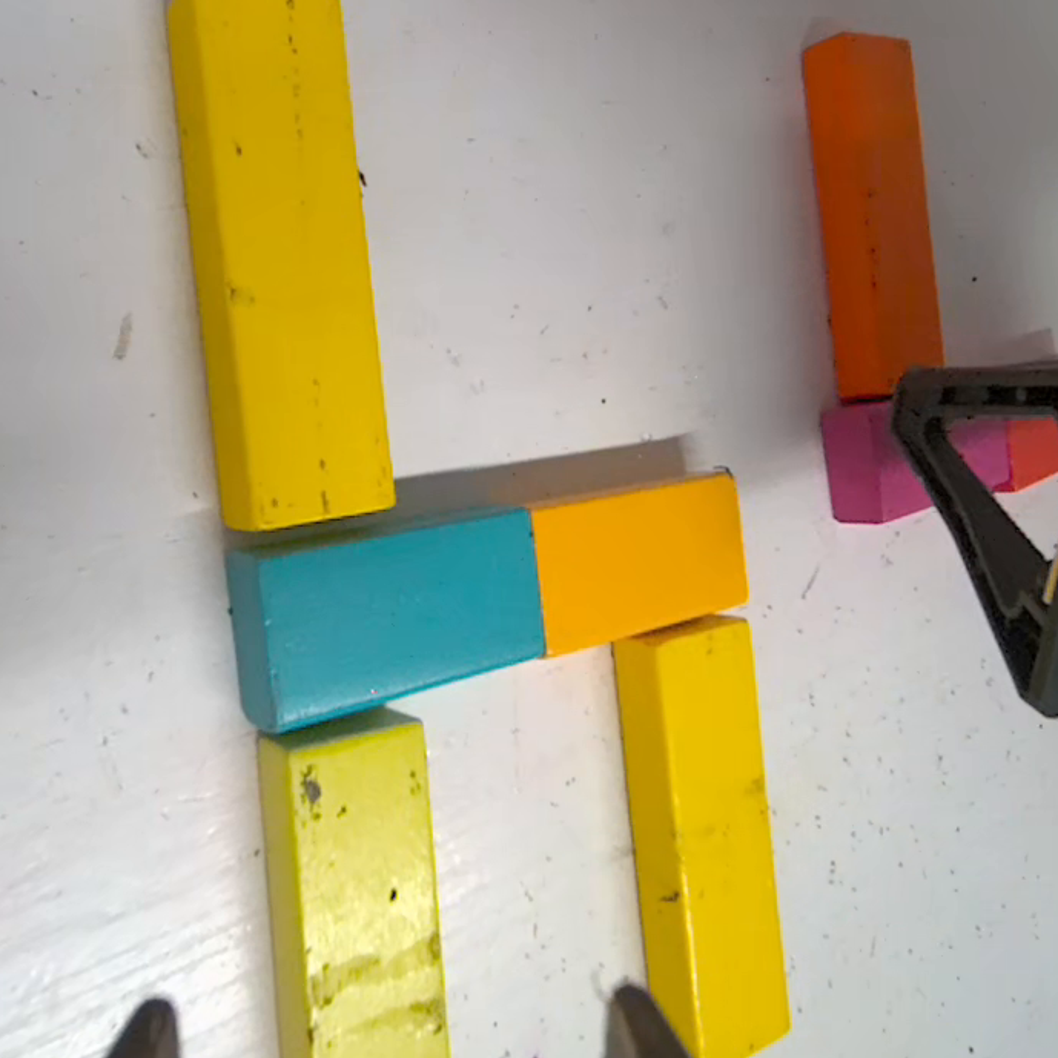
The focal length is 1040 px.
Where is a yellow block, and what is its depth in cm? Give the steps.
Pixel: (261, 51)
Opposite edges: (194, 259), (365, 240)
Size in pixels = √((365 - 194)² + (259 - 240)²) = 172 px
Physical size ≈ 3.1 cm
Distance = focal length × physical size / size in pixels = 1040 × 3.1 / 172 = 18.7 cm
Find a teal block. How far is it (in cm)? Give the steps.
Pixel: (375, 613)
Opposite edges: (373, 526), (399, 698)
Size in pixels = √((399 - 373)² + (698 - 526)²) = 174 px
Physical size ≈ 3.0 cm
Distance = focal length × physical size / size in pixels = 1040 × 3.0 / 174 = 17.9 cm
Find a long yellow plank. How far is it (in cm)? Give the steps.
Pixel: (682, 671)
Opposite edges: (635, 853), (771, 839)
Size in pixels = √((771 - 635)² + (853 - 839)²) = 137 px
Physical size ≈ 3.2 cm
Distance = focal length × physical size / size in pixels = 1040 × 3.2 / 137 = 24.3 cm
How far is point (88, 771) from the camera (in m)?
0.176
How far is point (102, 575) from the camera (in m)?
0.178
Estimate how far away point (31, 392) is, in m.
0.174
